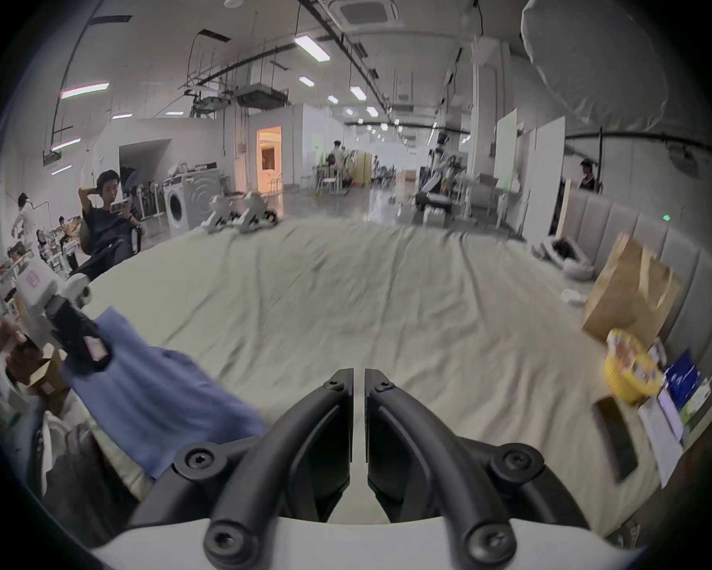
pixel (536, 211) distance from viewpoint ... 2.25 m
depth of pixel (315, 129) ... 6.11 m
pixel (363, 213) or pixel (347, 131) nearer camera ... pixel (363, 213)
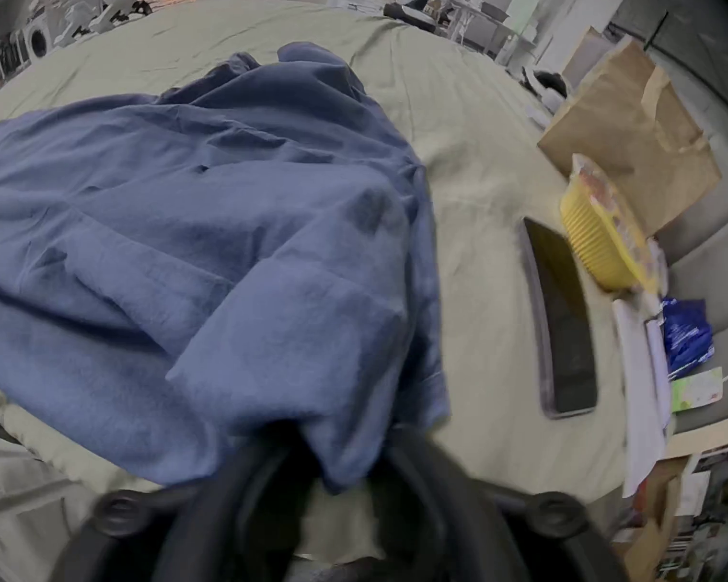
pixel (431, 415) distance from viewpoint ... 0.13 m
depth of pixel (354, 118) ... 0.19 m
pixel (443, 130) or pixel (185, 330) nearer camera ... pixel (185, 330)
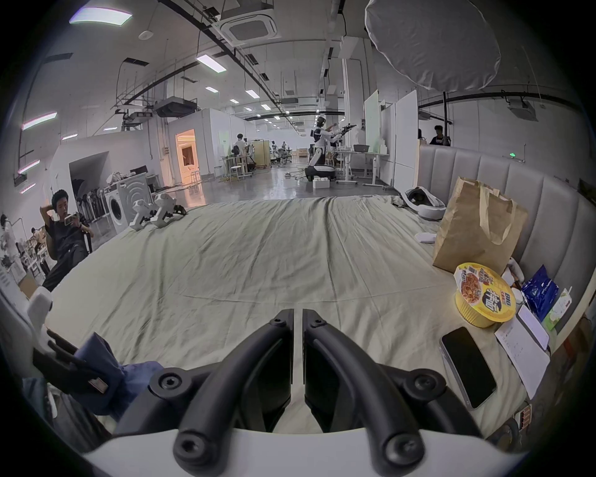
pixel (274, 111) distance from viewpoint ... 5.92 m
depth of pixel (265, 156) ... 6.27 m
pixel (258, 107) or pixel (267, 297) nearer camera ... pixel (267, 297)
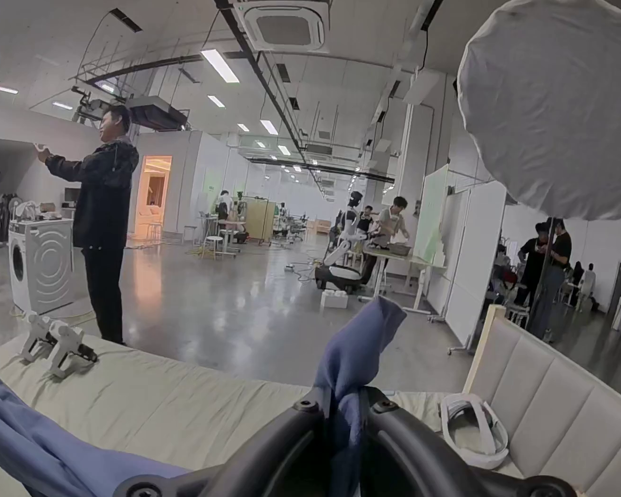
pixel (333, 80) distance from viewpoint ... 5.93 m
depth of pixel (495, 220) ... 2.16 m
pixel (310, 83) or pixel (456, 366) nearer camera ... pixel (456, 366)
